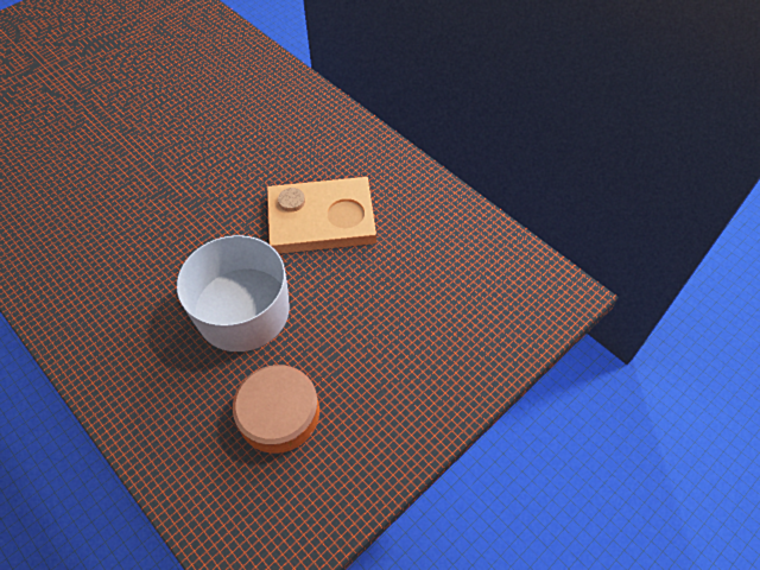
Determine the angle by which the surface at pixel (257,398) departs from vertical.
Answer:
90°.
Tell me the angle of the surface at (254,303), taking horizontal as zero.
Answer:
0°.
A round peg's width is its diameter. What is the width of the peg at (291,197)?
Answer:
3.3cm.
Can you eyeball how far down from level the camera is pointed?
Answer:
57°.
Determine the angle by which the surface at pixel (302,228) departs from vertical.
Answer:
90°.
